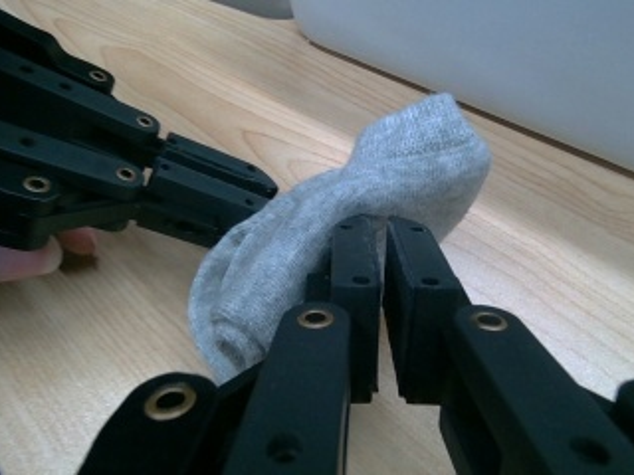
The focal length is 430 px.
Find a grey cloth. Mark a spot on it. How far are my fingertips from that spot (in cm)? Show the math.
Where the fingertips would meet: pixel (376, 262), depth ≈ 11.2 cm
Grey cloth: pixel (411, 177), depth ≈ 9.0 cm
Ahead = object depth - fingertip depth = 9.0 - 11.2 = -2.2 cm
Right of the fingertips ≈ 0.6 cm
Down from the fingertips ≈ -1.9 cm
Distance = sqrt(ahead^2 + right^2 + down^2) = sqrt((-2.2)^2 + 0.6^2 + (-1.9)^2) = 3.0 cm
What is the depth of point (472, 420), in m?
0.066
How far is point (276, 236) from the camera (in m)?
0.101
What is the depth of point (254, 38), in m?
0.243
